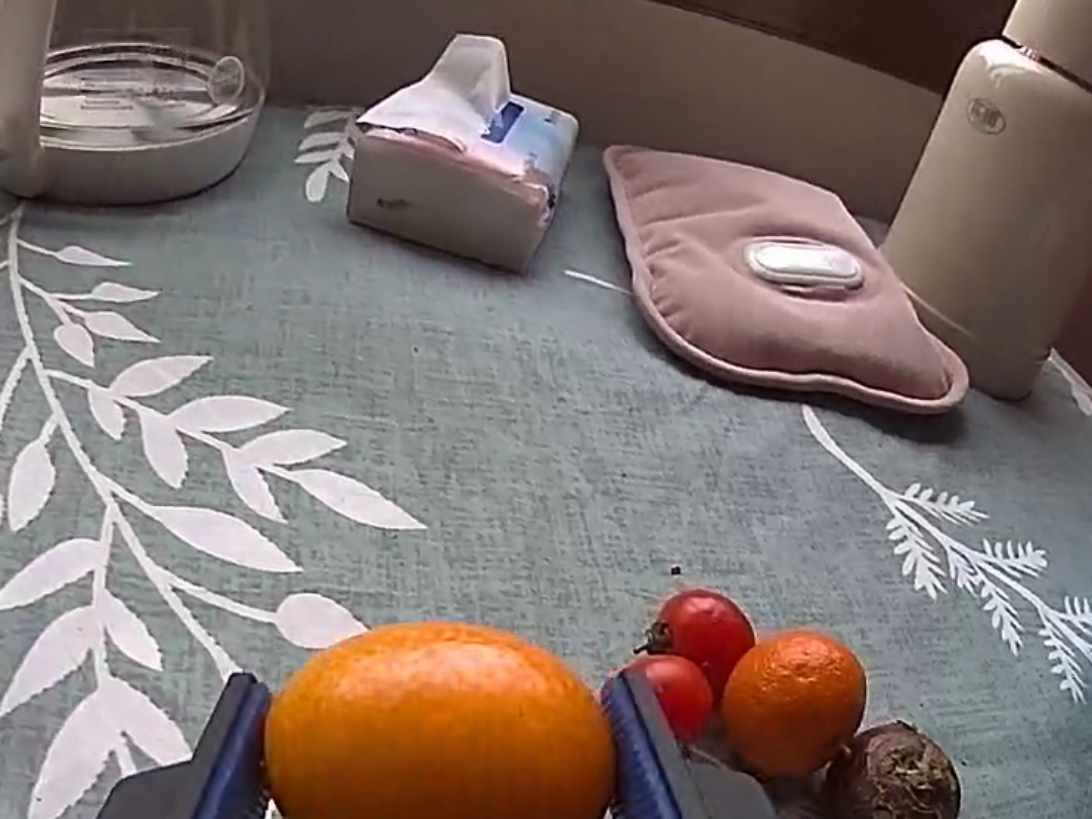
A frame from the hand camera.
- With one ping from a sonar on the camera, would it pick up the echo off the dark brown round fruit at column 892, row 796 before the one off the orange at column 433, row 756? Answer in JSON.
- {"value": "no"}
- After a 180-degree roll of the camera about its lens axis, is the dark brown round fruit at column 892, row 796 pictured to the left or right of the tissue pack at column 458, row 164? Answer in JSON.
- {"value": "left"}
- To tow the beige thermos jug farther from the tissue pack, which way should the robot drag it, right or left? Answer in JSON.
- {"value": "right"}
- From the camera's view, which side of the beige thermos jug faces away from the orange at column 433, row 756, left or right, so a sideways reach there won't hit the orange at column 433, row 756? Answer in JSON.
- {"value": "right"}
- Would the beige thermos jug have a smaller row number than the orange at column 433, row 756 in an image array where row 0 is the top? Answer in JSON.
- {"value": "yes"}
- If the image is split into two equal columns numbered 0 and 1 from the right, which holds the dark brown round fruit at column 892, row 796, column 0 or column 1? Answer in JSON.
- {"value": "column 0"}
